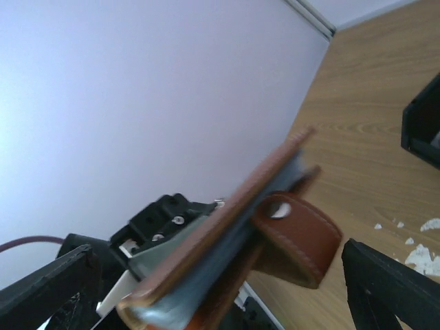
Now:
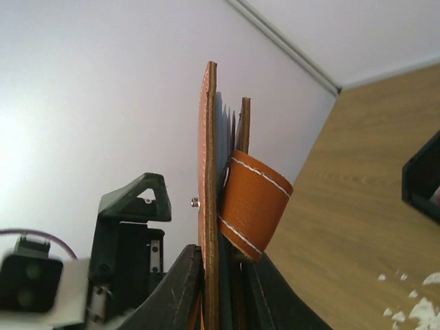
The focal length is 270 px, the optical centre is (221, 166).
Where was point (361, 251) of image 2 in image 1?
[357, 201]
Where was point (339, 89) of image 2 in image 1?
[333, 30]
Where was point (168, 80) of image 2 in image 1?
[143, 30]
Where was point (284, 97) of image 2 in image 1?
[274, 43]
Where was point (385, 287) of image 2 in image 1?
[381, 236]
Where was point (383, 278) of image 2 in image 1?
[379, 227]
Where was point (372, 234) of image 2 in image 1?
[369, 183]
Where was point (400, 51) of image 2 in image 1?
out of view
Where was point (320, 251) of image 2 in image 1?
[314, 205]
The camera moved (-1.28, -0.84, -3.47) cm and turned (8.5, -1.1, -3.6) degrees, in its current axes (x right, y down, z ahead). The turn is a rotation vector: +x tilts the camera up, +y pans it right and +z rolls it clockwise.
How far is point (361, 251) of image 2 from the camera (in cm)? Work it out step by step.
In image 1: (357, 201)
Lens distortion: small
Without the rotation = (357, 201) rotated by (-8.5, 1.1, 3.6) degrees = (364, 253)
Shift in x = 364 - 361 = 3 px, too small to triangulate
Estimated depth: about 48.8 cm
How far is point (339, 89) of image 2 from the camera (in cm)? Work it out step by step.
In image 1: (333, 30)
Lens distortion: small
Without the rotation = (333, 30) rotated by (-8.5, 1.1, 3.6) degrees = (339, 83)
Shift in y = 83 - 89 = -6 px, too small to triangulate
Estimated depth: about 85.4 cm
